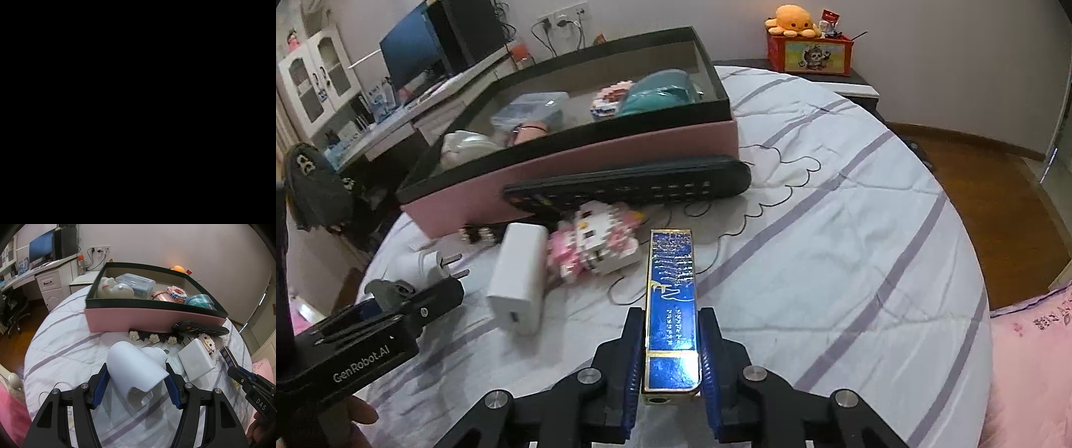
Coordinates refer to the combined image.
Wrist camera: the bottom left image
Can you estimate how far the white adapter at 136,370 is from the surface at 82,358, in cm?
approx. 8.6 cm
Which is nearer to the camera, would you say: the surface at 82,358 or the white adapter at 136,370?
the white adapter at 136,370
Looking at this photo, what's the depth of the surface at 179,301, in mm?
approx. 228 mm
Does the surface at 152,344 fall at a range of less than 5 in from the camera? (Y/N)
N
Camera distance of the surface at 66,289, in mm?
approx. 820 mm
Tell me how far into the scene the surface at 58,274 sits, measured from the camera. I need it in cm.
approx. 61.4 cm
